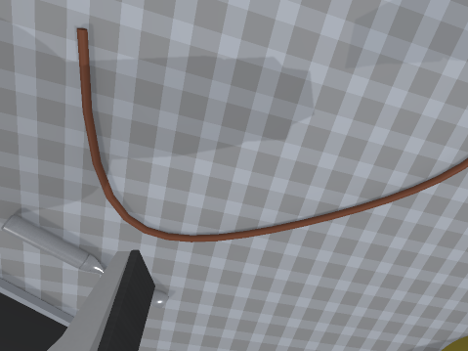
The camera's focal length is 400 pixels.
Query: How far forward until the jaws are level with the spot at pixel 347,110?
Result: approx. 9.9 cm
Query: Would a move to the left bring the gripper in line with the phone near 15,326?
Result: yes
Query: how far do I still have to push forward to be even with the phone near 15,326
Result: approx. 5.0 cm
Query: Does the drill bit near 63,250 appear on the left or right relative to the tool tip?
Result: left
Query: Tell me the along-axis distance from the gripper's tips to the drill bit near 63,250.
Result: approx. 6.5 cm
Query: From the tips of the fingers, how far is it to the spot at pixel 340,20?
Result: approx. 11.2 cm
